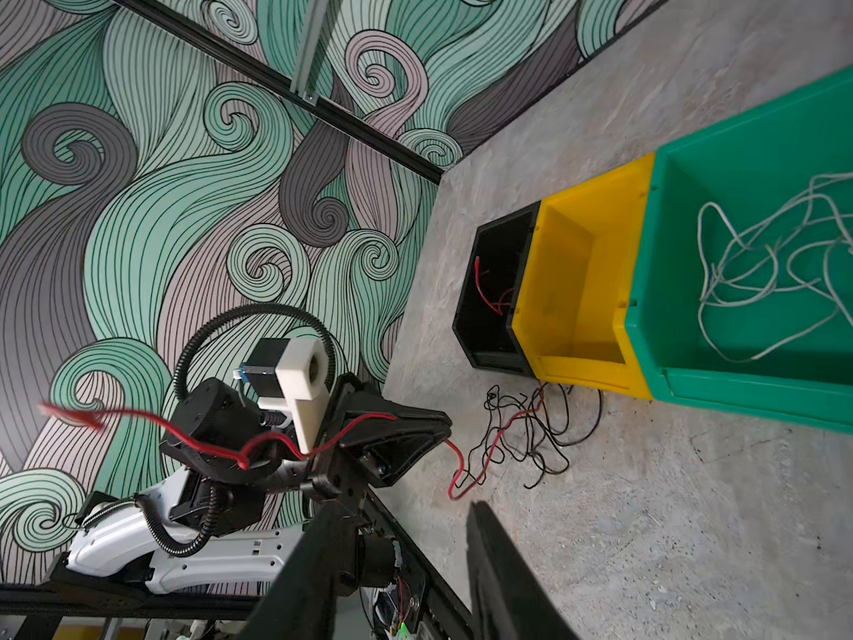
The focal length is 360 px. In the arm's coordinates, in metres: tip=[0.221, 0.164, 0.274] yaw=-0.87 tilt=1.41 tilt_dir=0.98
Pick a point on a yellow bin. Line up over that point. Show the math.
Yellow bin: pixel (595, 372)
Going straight down, the gripper lands at: (821, 603)
Offset right in the image ≈ -0.043 m
Offset up in the image ≈ 0.158 m
Image right, in the arm's axes = (cos(yaw), sin(yaw)) = (cos(-0.87), sin(-0.87)) = (0.645, -0.764)
Image up, in the arm's axes = (-sin(yaw), cos(yaw)) = (0.764, 0.645)
Move = offset right × image right + offset up × image up = -0.043 × (0.645, -0.764) + 0.158 × (0.764, 0.645) = (0.093, 0.135) m
Goal = tip + move = (0.221, 0.164) + (0.093, 0.135) = (0.314, 0.299) m
Distance to move = √(0.093² + 0.135²) = 0.164 m
Lined up before the move (within 0.02 m)? 0.164 ≥ 0.02, so no
